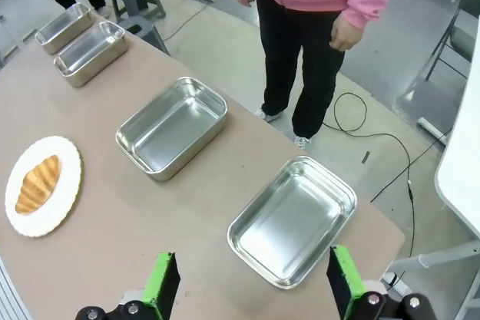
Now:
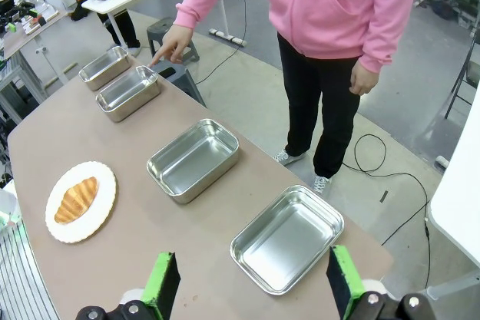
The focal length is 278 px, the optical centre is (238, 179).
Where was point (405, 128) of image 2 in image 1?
[385, 88]
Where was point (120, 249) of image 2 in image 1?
[92, 240]
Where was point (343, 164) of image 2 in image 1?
[323, 124]
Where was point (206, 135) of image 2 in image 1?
[184, 96]
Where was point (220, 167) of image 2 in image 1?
[206, 135]
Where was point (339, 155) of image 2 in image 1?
[320, 114]
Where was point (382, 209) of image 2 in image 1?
[365, 171]
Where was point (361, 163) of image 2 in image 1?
[341, 122]
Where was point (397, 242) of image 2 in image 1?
[380, 205]
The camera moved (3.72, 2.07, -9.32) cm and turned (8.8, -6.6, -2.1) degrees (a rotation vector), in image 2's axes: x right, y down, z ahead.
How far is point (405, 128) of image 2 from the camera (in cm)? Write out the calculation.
Match in image 1: (385, 88)
Lens distortion: too large to triangulate
Depth by eye ≈ 164.7 cm
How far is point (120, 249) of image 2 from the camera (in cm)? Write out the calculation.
Match in image 1: (92, 240)
Lens distortion: too large to triangulate
Depth by eye ≈ 53.9 cm
